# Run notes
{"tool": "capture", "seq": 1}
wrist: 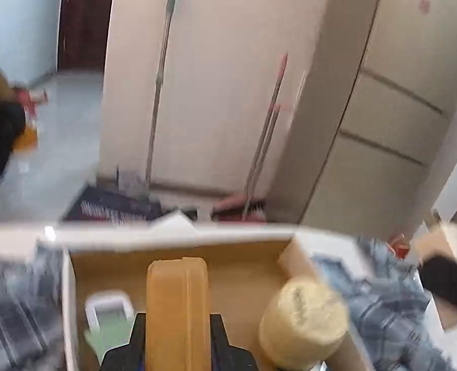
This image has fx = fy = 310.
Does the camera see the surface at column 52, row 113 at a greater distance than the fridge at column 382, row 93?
yes
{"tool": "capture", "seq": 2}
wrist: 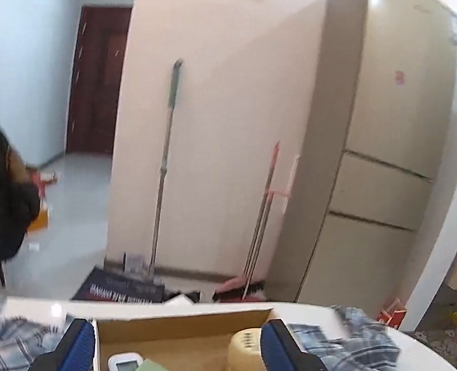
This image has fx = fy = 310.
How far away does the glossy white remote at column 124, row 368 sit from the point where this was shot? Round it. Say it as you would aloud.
twenty-eight centimetres
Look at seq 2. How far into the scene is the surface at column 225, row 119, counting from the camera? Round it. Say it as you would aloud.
one hundred fifty-four centimetres
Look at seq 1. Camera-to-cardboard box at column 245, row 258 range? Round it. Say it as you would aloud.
thirty-three centimetres
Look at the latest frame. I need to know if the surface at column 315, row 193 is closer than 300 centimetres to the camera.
yes
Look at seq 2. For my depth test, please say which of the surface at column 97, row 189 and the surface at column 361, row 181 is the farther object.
the surface at column 97, row 189
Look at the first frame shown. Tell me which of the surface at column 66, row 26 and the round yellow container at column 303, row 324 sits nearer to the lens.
the round yellow container at column 303, row 324
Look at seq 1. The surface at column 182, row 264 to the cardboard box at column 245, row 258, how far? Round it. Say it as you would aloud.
twenty-four centimetres
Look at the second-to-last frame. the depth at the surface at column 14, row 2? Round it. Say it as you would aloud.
two hundred four centimetres
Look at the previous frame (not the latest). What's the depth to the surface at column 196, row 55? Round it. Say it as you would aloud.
one hundred thirty-five centimetres
